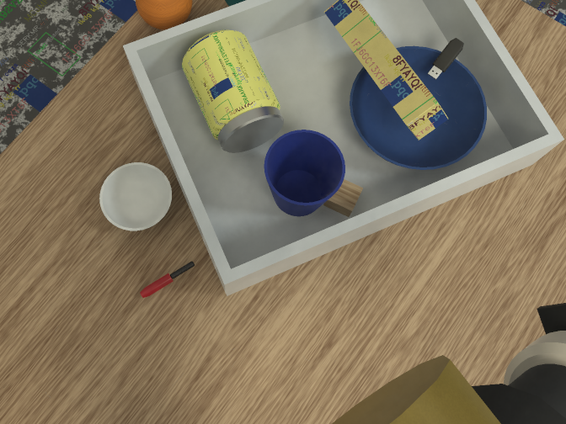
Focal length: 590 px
As the crow flies, the cup at (x=303, y=171) to the surface at (x=326, y=116) is 81 millimeters.
The cup at (x=303, y=171) lies at roughly 699 millimeters from the camera.
distance from the plug at (x=164, y=281) to the surface at (x=98, y=315) is roughly 84 millimeters
Straight-line distance, the bowl at (x=397, y=137) to the surface at (x=391, y=373): 277 millimeters.
Measured in 3D, the distance from the surface at (x=97, y=131) to the surface at (x=99, y=199) is 100 millimeters.
The surface at (x=326, y=116) is at a depth of 728 millimeters.
